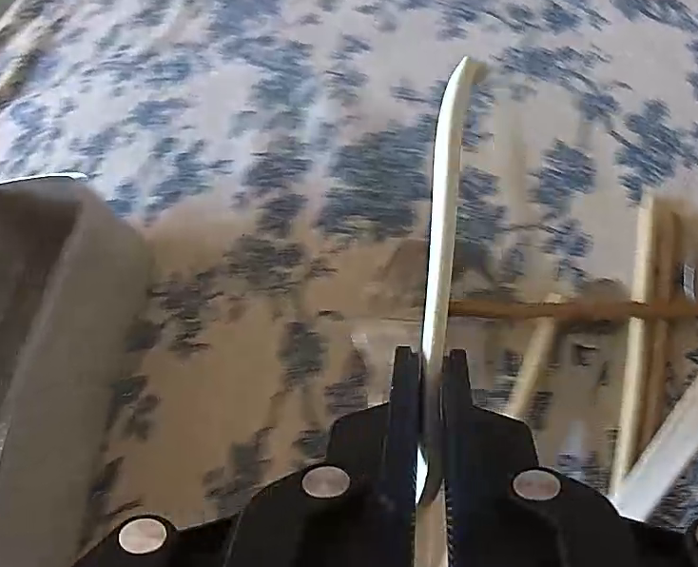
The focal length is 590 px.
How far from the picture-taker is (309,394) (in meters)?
0.22

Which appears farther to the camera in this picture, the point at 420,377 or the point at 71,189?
the point at 71,189

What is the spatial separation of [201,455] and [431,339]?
5.36 inches

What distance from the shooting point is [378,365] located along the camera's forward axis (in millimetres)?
212

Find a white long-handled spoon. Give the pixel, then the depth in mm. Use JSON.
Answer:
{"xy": [446, 191], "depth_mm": 129}

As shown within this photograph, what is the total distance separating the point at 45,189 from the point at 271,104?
0.425ft

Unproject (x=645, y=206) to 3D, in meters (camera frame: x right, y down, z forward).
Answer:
(0.112, -0.028, 0.201)

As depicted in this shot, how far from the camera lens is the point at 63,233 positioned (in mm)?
295

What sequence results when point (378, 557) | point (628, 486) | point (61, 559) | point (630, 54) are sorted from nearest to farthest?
point (378, 557) < point (628, 486) < point (61, 559) < point (630, 54)

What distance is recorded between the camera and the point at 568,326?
19.2 cm

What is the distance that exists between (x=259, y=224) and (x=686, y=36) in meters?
0.23

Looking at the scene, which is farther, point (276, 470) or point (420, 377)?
point (276, 470)

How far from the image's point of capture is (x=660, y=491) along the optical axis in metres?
0.15

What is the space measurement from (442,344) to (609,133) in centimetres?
15.5

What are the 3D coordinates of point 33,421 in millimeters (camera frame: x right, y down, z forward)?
(-124, 56, 201)

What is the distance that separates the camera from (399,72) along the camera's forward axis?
28.3 cm

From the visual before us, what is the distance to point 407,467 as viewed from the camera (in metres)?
0.09

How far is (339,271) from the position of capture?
9.33 inches
